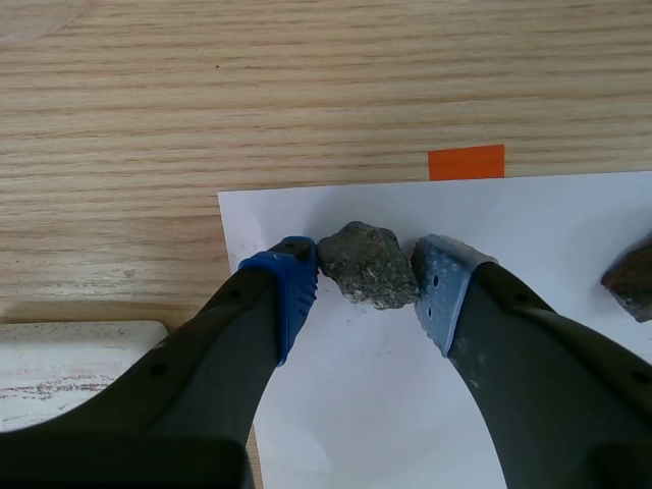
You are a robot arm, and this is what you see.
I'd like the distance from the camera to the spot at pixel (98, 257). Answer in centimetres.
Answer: 12.3 cm
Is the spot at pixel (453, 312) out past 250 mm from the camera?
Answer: No
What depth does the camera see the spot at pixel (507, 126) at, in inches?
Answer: 4.1 in
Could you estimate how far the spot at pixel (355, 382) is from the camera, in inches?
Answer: 5.4 in
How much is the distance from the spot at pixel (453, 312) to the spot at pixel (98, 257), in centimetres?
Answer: 10.7 cm
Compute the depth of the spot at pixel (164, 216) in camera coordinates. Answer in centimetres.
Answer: 11.7 cm
